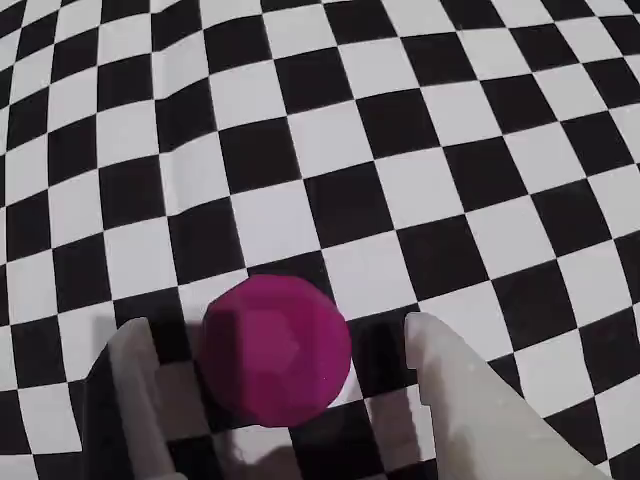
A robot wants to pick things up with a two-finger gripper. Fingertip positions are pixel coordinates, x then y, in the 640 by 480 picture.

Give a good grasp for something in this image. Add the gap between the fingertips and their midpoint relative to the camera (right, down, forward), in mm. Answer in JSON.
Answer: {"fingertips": [[211, 444], [353, 266]], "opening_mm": 56, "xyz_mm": [-18, 29, 126]}

